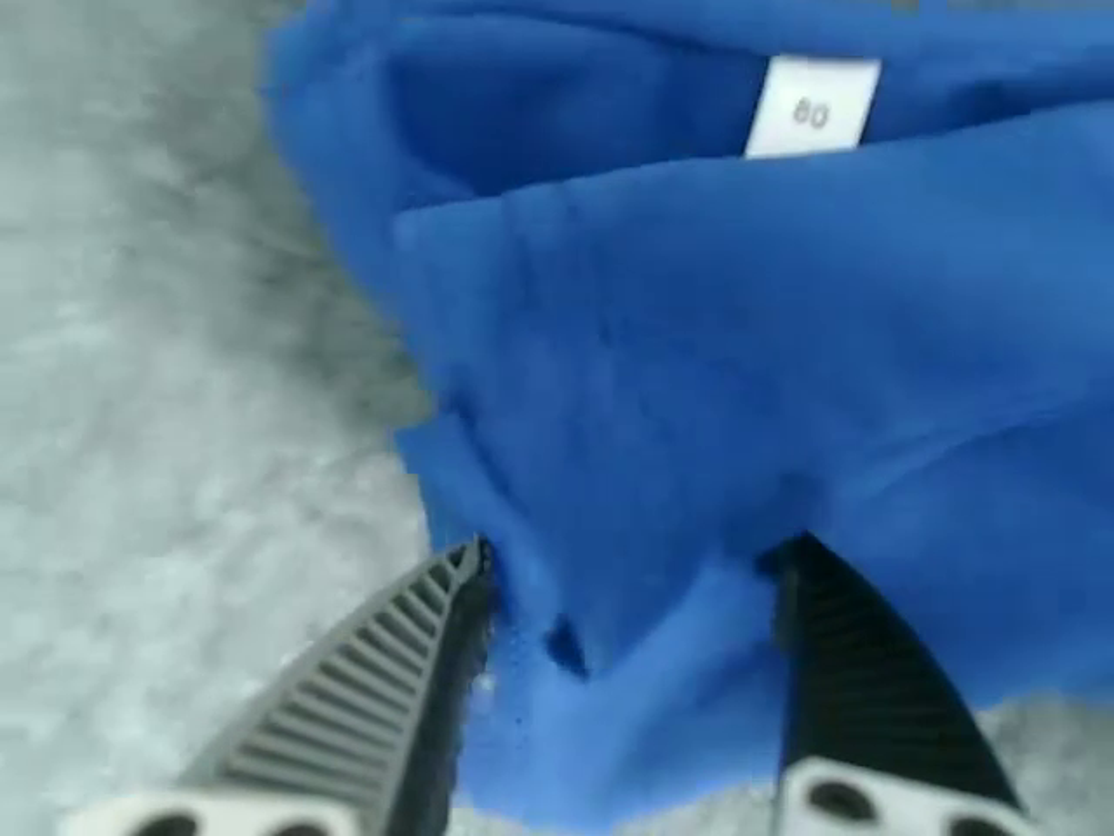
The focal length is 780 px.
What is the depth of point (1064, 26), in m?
0.107
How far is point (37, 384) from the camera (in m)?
0.124
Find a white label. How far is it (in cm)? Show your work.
Position in the image: (810, 108)
Opposite edges: (758, 106), (867, 111)
Span in pixels = √((867 - 758)² + (111 - 106)²) = 109 px
Actual span ≈ 1.4 cm
Depth = focal length · actual span / span in pixels = 780 · 1.4 / 109 = 10.0 cm
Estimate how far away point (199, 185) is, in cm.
11.4
